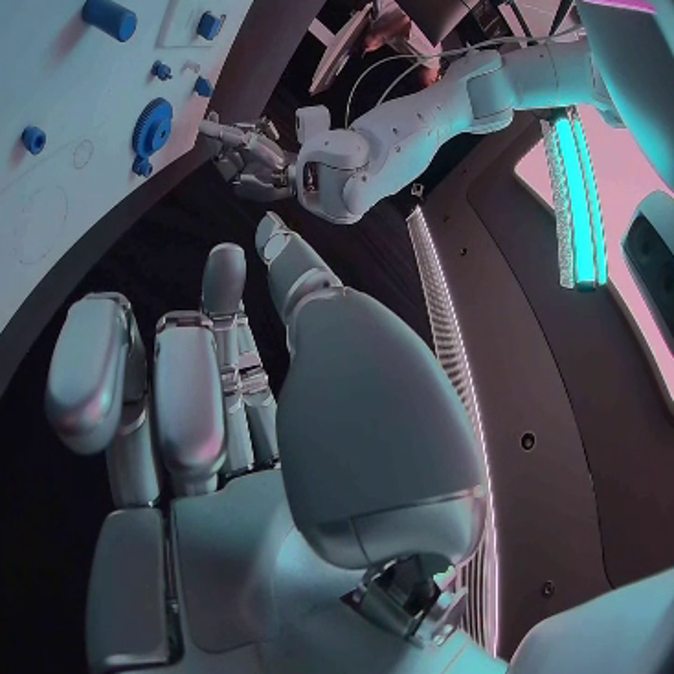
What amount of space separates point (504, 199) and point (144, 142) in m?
2.440

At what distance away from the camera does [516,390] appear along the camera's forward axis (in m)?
1.240

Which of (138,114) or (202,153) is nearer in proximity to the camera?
(138,114)

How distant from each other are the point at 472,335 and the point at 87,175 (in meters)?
1.927

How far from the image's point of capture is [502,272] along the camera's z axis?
1600mm

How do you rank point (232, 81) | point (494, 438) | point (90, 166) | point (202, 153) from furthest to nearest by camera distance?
point (494, 438) → point (202, 153) → point (232, 81) → point (90, 166)

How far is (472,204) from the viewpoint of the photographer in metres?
2.097

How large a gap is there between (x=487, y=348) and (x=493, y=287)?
0.387 meters

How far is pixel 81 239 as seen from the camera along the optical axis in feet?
0.572

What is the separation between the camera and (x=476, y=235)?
76.38 inches

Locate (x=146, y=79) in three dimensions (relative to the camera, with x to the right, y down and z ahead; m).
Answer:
(-0.175, -0.201, 0.137)

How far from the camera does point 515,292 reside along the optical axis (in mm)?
1460

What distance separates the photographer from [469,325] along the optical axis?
66.76 inches

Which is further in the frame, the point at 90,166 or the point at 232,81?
the point at 232,81

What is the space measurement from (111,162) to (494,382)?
5.741ft

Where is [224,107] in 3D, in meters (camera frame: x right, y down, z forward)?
(-0.211, -0.371, 0.374)

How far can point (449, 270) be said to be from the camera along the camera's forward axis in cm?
208.9

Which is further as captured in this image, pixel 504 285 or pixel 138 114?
pixel 504 285

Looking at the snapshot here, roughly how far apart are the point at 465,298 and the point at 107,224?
6.806 ft

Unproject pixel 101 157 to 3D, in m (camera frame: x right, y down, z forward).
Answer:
(-0.220, -0.140, 0.140)

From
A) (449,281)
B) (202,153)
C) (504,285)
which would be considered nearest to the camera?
(202,153)

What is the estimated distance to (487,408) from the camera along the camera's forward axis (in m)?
1.349

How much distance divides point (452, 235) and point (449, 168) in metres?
0.931
